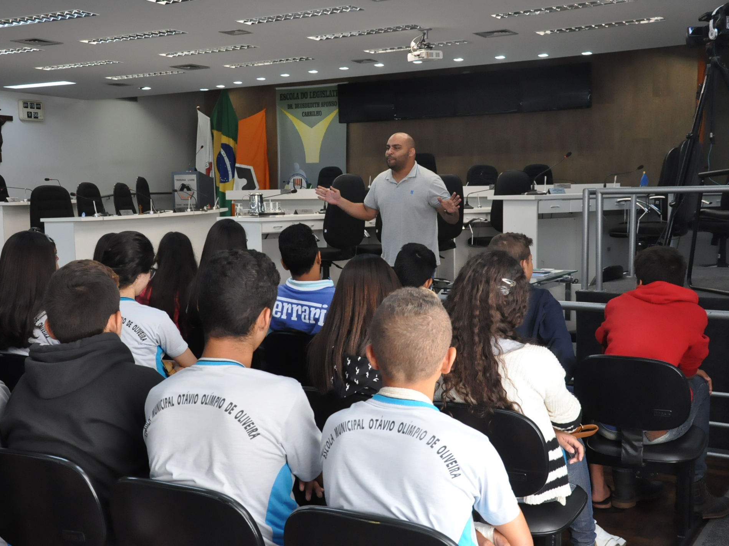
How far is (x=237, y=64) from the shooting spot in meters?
9.50

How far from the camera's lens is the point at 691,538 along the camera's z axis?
234 cm

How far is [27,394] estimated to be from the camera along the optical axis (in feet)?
4.85

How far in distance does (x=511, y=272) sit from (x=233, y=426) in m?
0.89

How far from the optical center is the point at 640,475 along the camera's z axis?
7.31 feet

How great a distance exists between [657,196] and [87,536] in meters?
6.07

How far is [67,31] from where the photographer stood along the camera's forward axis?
23.5 ft

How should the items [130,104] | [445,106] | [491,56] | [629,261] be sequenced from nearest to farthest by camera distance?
[629,261], [491,56], [445,106], [130,104]

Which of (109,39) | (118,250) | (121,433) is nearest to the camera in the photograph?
(121,433)

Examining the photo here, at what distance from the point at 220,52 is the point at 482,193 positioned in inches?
152

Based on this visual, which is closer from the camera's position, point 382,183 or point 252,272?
point 252,272

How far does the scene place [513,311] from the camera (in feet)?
5.91

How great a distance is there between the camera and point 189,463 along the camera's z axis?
4.37 feet

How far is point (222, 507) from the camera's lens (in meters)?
1.18

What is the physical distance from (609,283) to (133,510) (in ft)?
10.6

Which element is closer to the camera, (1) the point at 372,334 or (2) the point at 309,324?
(1) the point at 372,334

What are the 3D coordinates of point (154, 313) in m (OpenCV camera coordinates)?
(-0.74, 0.14, 2.34)

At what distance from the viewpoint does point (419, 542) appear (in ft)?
3.34

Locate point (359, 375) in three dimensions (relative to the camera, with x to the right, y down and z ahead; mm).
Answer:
(-13, 301, 1939)

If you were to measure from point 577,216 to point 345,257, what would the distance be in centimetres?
227

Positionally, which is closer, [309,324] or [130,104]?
[309,324]

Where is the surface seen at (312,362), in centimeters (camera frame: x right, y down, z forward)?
(-16, 27, 201)

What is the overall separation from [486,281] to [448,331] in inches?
21.8
